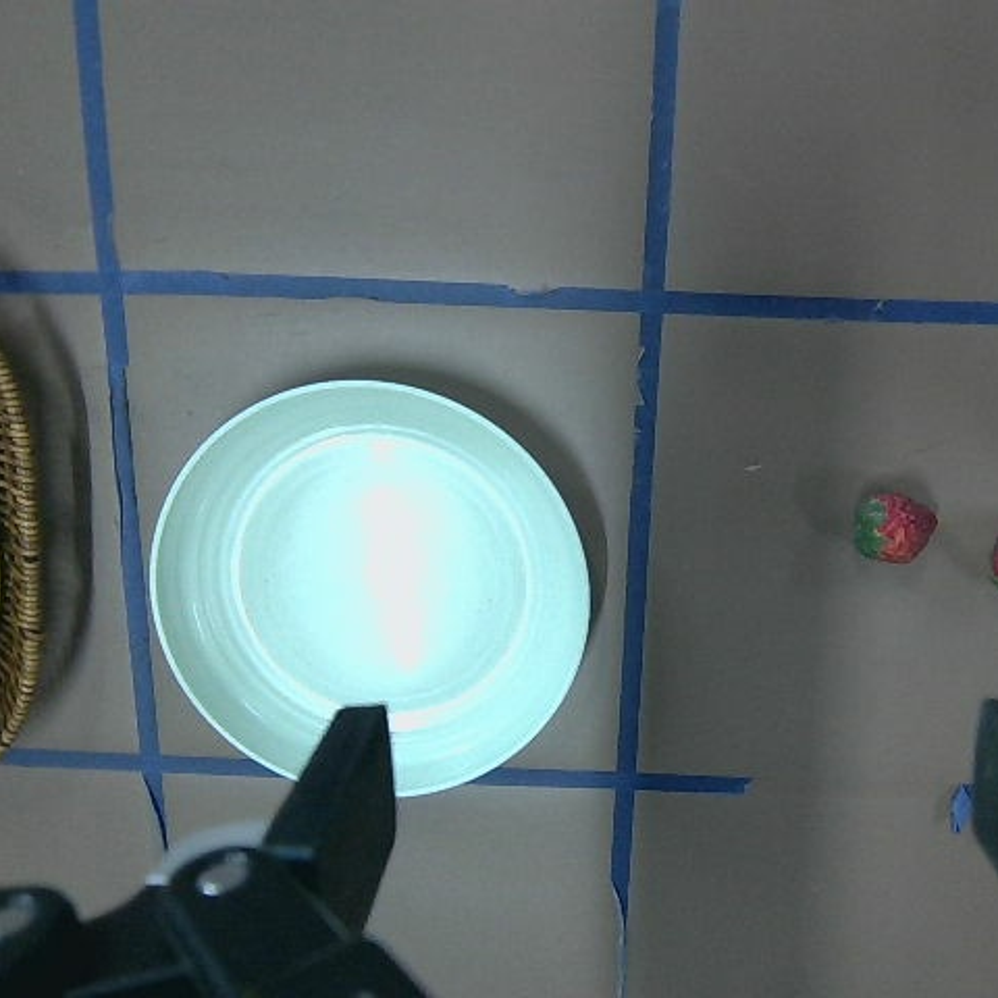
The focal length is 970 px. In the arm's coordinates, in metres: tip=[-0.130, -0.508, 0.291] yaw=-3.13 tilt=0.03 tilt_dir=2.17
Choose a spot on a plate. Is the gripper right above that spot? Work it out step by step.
Plate: at (360, 545)
Where the gripper would land: (640, 433)
Offset right in the picture ~ -0.130 m
Offset up in the picture ~ -0.050 m
Picture right, in the arm's axes = (cos(yaw), sin(yaw)) = (cos(-3.13), sin(-3.13)) = (-1.000, -0.012)
Picture up, in the arm's axes = (-sin(yaw), cos(yaw)) = (0.012, -1.000)
Move = offset right * picture right + offset up * picture up = -0.130 * (-1.000, -0.012) + (-0.050) * (0.012, -1.000) = (0.129, 0.052) m
Target = tip + move = (-0.130, -0.508) + (0.129, 0.052) = (-0.001, -0.456) m
Distance to move = sqrt(0.129**2 + 0.052**2) = 0.139 m
Lined up (within 0.02 m)? 0.139 >= 0.02, so no
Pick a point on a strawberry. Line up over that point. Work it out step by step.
Strawberry: at (893, 524)
Where the gripper would land: (640, 433)
Offset right in the picture ~ 0.110 m
Offset up in the picture ~ -0.037 m
Picture right, in the arm's axes = (cos(yaw), sin(yaw)) = (cos(-3.13), sin(-3.13)) = (-1.000, -0.012)
Picture up, in the arm's axes = (-sin(yaw), cos(yaw)) = (0.012, -1.000)
Move = offset right * picture right + offset up * picture up = 0.110 * (-1.000, -0.012) + (-0.037) * (0.012, -1.000) = (-0.110, 0.036) m
Target = tip + move = (-0.130, -0.508) + (-0.110, 0.036) = (-0.240, -0.472) m
Distance to move = sqrt((-0.110)**2 + 0.036**2) = 0.116 m
Already lined up (within 0.02 m)? 0.116 >= 0.02, so no
